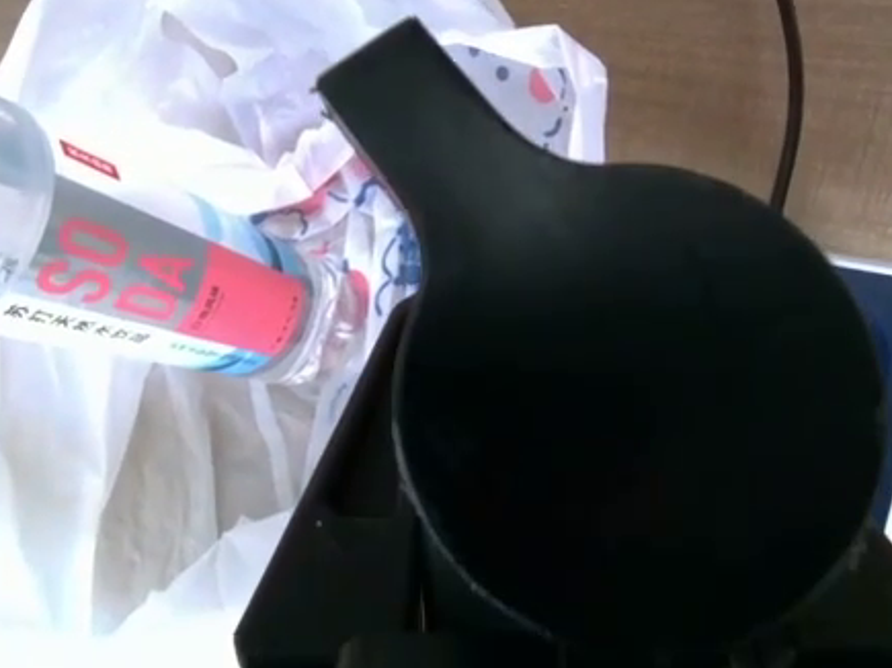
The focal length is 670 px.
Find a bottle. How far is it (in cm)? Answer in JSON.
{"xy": [1, 234], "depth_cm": 15.3}
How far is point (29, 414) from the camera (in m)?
0.299
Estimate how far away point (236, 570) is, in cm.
27.7
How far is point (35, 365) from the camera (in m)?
0.299
